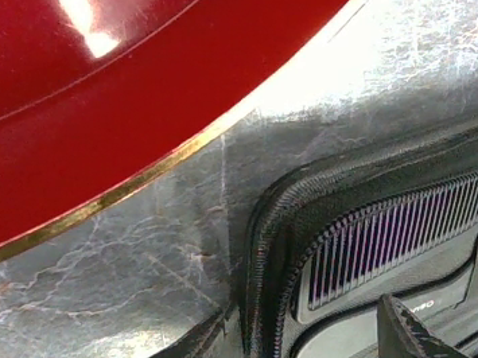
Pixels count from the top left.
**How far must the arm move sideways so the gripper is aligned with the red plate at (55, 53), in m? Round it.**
left 0.04 m

